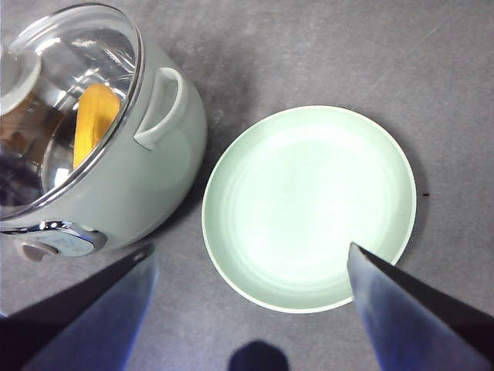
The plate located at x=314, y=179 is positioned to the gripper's right.
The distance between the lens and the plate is 35 cm.
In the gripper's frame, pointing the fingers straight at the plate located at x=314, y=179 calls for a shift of 6 cm right and 5 cm down.
